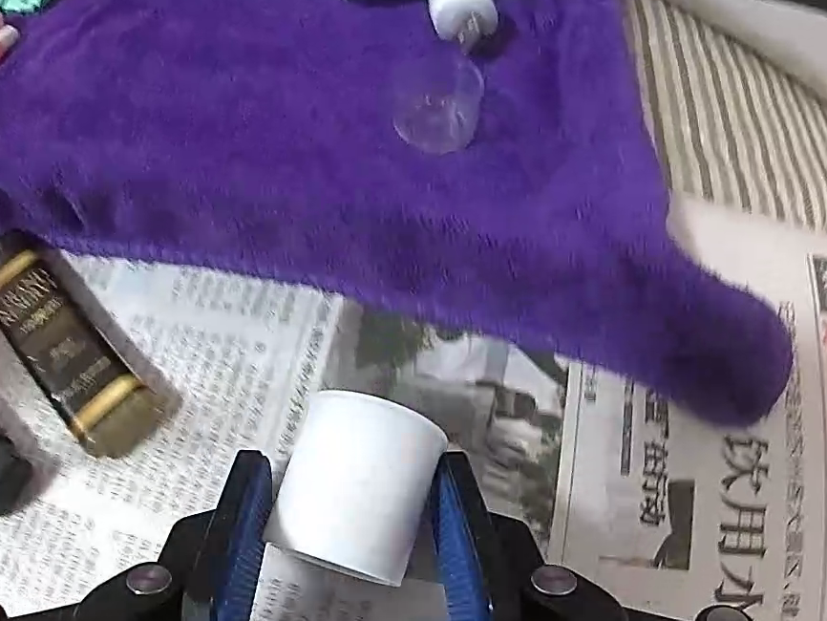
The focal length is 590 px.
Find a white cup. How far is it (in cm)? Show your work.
Location: (358, 477)
Opposite edges: (330, 567), (385, 400)
Size in the image = √((385 - 330)² + (567 - 400)²) = 176 px
Real size ≈ 3.2 cm
Distance = focal length × real size / size in the image = 590 × 3.2 / 176 = 10.7 cm
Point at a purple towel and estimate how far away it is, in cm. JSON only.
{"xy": [199, 106], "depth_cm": 18.6}
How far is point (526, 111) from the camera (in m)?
0.178
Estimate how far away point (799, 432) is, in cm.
12.4
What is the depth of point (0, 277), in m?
0.148
